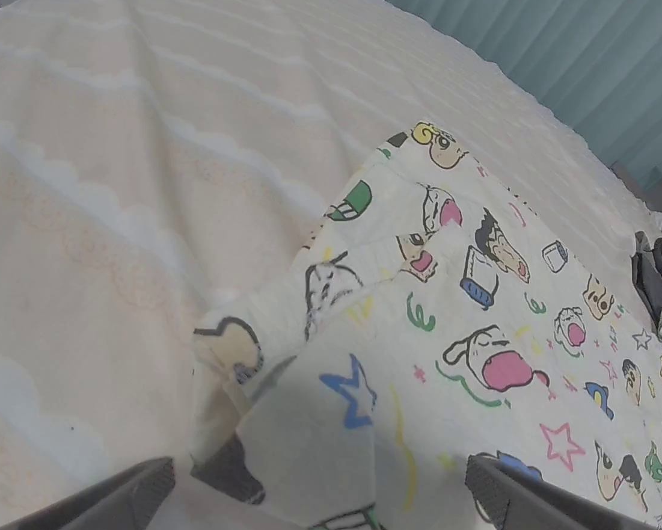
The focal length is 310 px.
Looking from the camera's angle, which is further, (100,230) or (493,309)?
(493,309)

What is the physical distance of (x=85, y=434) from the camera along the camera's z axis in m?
0.067

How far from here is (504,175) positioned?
0.305 m

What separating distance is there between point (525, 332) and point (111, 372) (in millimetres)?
206

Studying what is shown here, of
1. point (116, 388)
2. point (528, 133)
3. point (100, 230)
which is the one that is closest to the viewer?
point (116, 388)

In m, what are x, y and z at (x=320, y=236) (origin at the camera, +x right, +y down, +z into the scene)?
(-0.005, -0.012, 0.135)

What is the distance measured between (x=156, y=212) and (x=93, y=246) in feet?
0.094

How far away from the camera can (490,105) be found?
18.94 inches

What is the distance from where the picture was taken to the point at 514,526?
55mm

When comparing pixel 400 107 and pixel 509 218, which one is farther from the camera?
pixel 400 107

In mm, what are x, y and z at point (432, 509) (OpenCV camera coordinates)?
(36, 82, 84)

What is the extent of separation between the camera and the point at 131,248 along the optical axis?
0.349 feet

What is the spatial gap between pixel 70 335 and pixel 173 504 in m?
0.064

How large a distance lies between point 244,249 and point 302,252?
0.078ft

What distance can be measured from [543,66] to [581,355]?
1427 millimetres

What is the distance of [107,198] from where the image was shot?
0.115m

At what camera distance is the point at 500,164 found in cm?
32.1

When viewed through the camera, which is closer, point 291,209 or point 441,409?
point 441,409

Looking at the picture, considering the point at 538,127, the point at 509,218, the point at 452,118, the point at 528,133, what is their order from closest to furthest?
the point at 509,218 → the point at 452,118 → the point at 528,133 → the point at 538,127

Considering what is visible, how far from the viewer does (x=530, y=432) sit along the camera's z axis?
0.388 feet

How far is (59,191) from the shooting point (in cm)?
10.9

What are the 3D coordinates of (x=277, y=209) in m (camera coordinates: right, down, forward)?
(-0.025, -0.026, 0.144)

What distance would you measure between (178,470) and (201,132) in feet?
0.538
